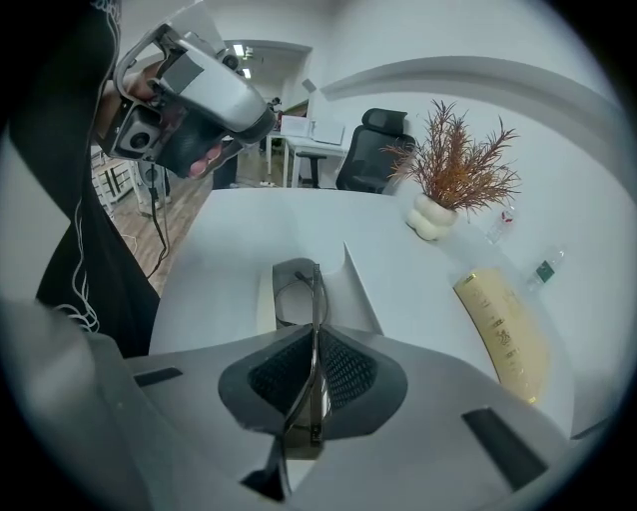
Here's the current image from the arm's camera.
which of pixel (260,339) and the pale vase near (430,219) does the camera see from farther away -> the pale vase near (430,219)
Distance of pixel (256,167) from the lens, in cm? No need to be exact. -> 273 cm
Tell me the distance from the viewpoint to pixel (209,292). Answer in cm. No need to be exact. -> 14 cm
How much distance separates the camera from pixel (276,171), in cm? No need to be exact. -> 271 cm
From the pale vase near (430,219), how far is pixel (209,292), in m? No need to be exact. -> 0.39 m
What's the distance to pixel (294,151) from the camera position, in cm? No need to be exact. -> 121 cm
